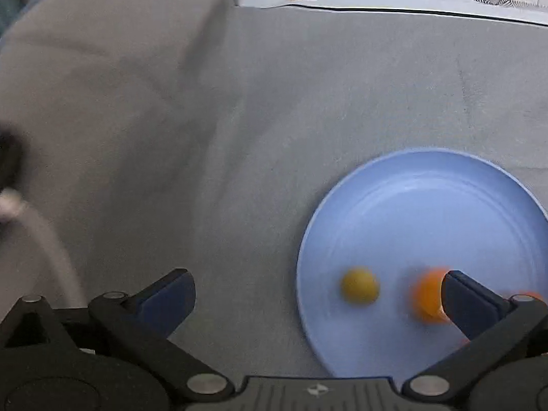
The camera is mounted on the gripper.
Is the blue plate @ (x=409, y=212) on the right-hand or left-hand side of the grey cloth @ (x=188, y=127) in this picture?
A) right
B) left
A)

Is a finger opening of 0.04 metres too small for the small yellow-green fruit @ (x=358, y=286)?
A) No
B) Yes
A)

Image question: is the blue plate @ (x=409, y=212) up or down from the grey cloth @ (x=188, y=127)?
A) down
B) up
A)

